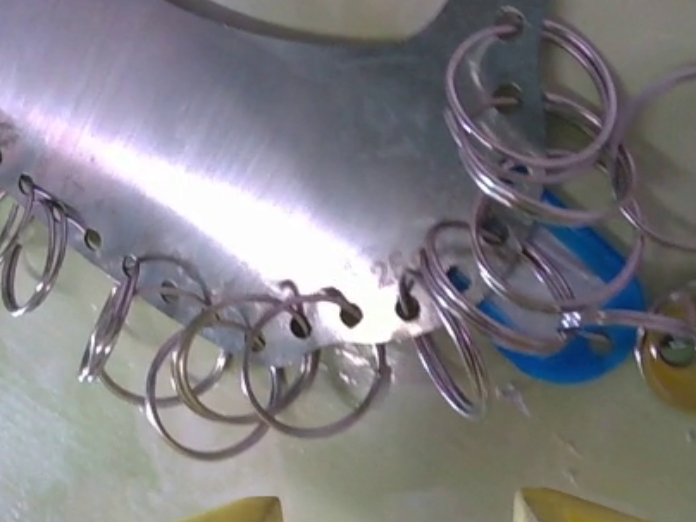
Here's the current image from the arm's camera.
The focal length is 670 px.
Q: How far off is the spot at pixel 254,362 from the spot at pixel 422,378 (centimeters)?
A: About 3.2 cm
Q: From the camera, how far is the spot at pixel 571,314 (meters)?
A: About 0.094 m
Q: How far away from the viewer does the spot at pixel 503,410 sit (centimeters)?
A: About 10.2 cm
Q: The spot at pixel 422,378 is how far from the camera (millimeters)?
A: About 107 mm
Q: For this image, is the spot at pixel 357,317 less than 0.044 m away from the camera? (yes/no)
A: No
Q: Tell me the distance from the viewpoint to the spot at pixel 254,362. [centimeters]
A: About 12.1 cm
